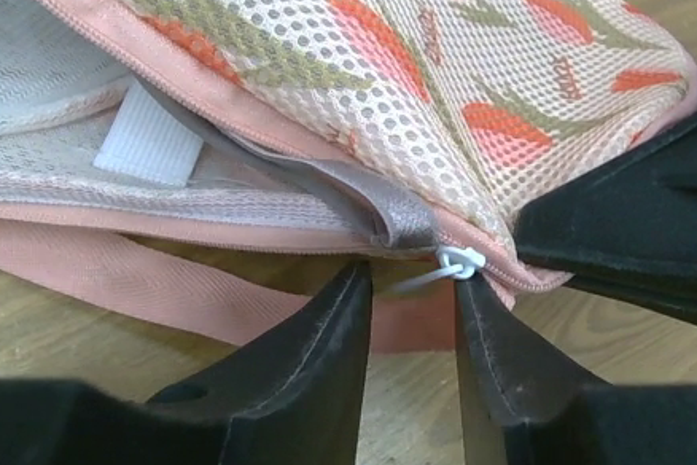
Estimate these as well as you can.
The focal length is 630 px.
the bag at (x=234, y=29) horizontal offset from tool tip: left 3.3 cm
side offset from the fingertips to the pink strap: left 8.6 cm
the pink strap approach depth from the gripper tips: 1.3 cm
